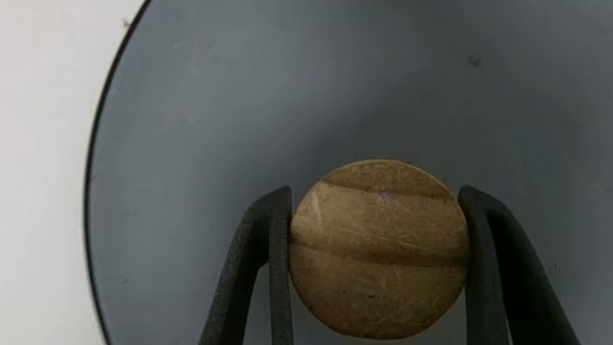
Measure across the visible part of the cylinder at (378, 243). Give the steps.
True size ≈ 3.9 cm
Edges: (378, 159), (378, 339)
Size in the image = 339 − 159 = 180 px
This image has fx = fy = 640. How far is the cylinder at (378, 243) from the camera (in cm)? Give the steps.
Depth = focal length × true size ÷ size in the image = 640 × 3.9 ÷ 180 = 13.9 cm
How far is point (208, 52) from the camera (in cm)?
20.3
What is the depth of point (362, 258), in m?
0.13
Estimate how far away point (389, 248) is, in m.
0.13
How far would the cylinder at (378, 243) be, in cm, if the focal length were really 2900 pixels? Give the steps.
Depth = focal length × true size ÷ size in the image = 2900 × 3.9 ÷ 180 = 62.8 cm
